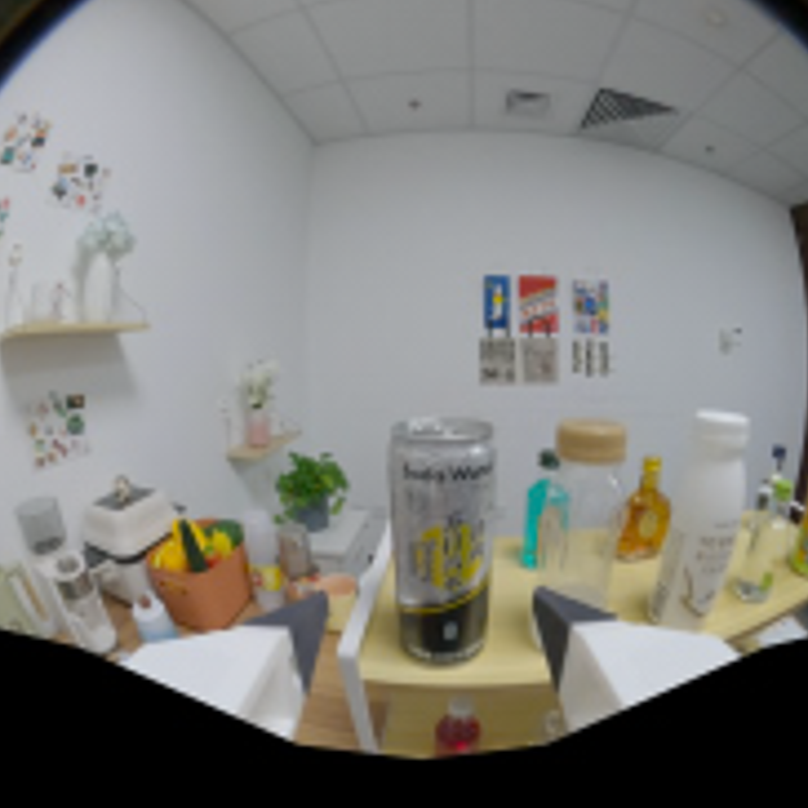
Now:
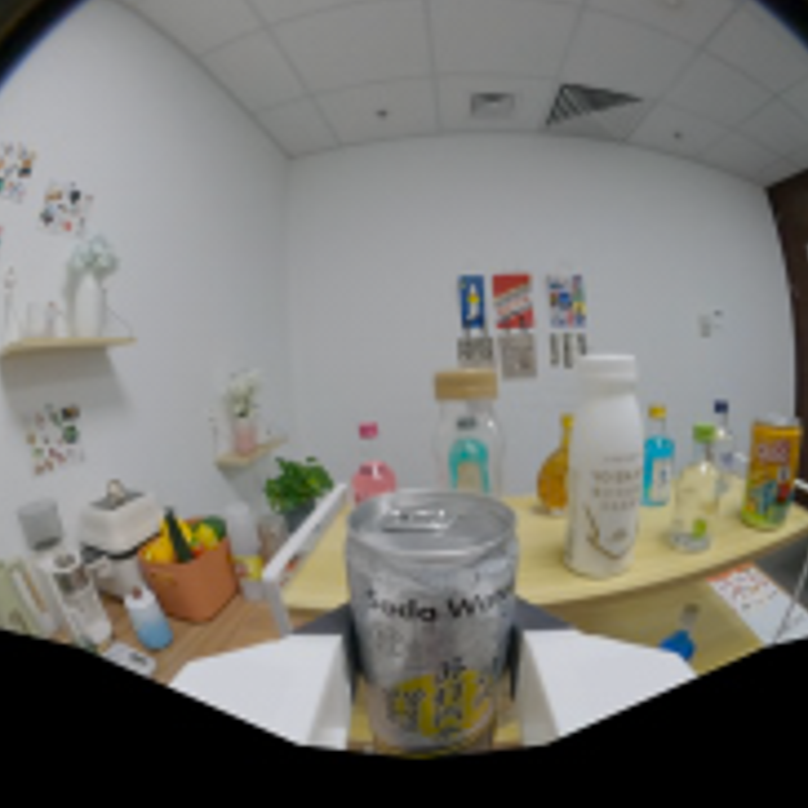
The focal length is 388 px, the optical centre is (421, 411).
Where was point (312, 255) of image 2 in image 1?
[335, 244]
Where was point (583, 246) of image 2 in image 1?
[611, 253]
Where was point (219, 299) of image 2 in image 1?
[238, 285]
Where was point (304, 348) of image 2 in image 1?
[321, 339]
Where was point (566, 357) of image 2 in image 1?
[587, 365]
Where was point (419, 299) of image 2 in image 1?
[443, 296]
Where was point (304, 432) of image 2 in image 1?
[316, 426]
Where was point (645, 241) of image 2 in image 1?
[673, 253]
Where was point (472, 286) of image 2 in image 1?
[498, 286]
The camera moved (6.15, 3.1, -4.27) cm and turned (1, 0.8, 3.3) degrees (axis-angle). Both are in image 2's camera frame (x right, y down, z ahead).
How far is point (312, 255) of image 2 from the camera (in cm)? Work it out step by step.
Match in image 1: (335, 244)
Lens distortion: too large to triangulate
Depth ≈ 198.0 cm
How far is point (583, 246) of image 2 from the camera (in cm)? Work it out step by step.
Match in image 1: (611, 253)
Lens distortion: too large to triangulate
Depth ≈ 186.8 cm
